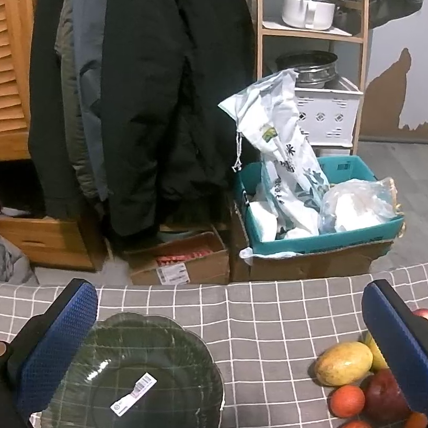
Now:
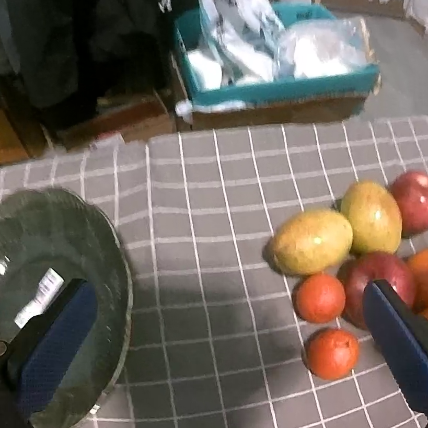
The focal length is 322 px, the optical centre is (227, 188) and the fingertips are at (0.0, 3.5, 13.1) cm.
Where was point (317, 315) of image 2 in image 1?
[344, 412]
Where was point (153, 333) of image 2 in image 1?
[230, 422]
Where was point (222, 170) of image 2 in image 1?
[281, 311]
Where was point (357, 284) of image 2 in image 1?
[373, 391]
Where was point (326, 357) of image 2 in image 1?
out of view
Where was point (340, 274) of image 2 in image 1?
[362, 385]
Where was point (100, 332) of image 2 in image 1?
[187, 418]
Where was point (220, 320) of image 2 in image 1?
[277, 414]
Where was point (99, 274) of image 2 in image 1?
[188, 380]
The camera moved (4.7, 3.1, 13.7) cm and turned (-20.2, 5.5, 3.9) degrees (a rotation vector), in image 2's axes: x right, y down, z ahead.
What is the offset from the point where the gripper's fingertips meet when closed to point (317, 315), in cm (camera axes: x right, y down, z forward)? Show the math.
Same point in image 1: (344, 412)
Lens distortion: too large to triangulate
Depth by eye ≈ 25.0 cm
Right of the camera ≈ 7.7 cm
Down from the camera ≈ 10.8 cm
Offset = (right, down, depth) - fingertips = (7.7, 10.8, 25.0) - (0.0, 3.5, 13.1) = (7.7, 7.3, 11.9) cm
Is that point where the fingertips would close? no
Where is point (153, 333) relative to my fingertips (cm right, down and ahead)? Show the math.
Same point in image 1: (230, 422)
Lens distortion: too large to triangulate
Depth by eye ≈ 24.6 cm
Right of the camera ≈ -6.3 cm
Down from the camera ≈ 12.3 cm
Offset = (right, down, depth) - fingertips = (-6.3, 12.3, 24.6) - (0.0, 3.5, 13.1) = (-6.3, 8.8, 11.5) cm
Is that point where the fingertips would close? no
